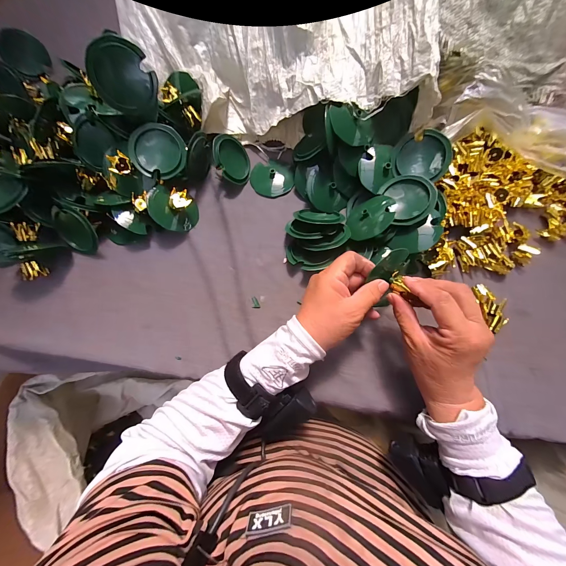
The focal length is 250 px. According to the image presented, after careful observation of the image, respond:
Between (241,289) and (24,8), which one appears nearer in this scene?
(241,289)

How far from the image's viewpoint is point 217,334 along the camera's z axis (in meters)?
0.345

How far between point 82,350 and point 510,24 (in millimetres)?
778

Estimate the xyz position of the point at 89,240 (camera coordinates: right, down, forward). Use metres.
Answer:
(-0.286, -0.064, 0.369)

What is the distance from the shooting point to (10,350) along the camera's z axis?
376 mm

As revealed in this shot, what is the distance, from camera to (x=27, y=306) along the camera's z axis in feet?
1.219

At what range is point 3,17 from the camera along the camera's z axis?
0.569 metres

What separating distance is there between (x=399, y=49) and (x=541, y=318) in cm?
42.5

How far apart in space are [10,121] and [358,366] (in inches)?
26.31

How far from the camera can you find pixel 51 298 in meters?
0.377

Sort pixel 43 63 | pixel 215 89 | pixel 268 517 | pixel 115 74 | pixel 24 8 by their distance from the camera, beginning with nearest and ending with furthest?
pixel 268 517, pixel 115 74, pixel 215 89, pixel 43 63, pixel 24 8

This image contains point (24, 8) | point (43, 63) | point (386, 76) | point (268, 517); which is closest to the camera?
point (268, 517)

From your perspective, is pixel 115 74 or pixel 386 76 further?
pixel 386 76

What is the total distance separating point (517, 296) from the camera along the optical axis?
366 mm

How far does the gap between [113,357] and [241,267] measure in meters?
0.216

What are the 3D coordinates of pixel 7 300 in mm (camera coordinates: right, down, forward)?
(-414, 26, 373)

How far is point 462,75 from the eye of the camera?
0.346 meters

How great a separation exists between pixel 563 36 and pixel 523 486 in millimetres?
575

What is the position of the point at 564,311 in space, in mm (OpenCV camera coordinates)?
(411, 41, 363)

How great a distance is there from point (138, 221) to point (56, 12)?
60.5cm

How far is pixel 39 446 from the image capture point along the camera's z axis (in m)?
0.520

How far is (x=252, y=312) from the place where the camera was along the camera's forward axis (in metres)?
0.352

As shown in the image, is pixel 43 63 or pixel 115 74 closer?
pixel 115 74
